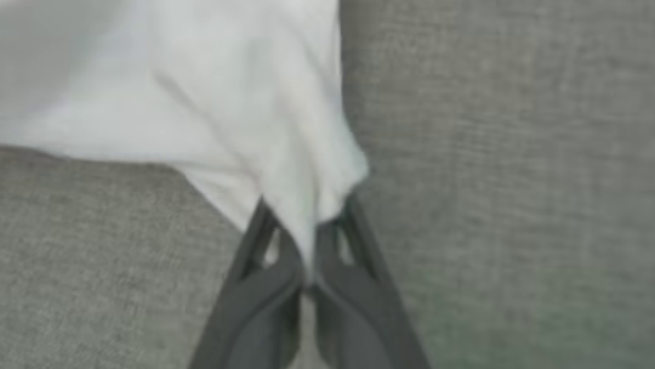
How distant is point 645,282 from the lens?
12.5 centimetres

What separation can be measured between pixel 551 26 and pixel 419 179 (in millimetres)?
48

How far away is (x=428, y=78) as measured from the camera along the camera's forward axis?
0.14m

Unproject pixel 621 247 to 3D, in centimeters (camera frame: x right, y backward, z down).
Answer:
(6.2, -12.7, 1.3)

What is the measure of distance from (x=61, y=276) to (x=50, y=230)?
0.01 m

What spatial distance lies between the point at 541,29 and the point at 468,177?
4.0cm

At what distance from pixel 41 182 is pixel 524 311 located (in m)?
0.12

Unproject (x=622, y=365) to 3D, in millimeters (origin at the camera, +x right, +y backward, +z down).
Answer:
(59, -122, 36)

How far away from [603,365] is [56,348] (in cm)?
12.1

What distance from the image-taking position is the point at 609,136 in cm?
13.2

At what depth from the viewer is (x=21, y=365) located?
0.457 ft

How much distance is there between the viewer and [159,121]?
131 millimetres

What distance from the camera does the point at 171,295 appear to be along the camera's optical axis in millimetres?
138

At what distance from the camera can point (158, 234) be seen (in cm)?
14.3

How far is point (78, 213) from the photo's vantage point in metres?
0.15

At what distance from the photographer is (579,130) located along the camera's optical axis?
0.13 meters

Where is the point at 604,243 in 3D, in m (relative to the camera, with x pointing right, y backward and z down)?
(0.058, -0.128, 0.012)

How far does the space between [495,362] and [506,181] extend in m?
0.04
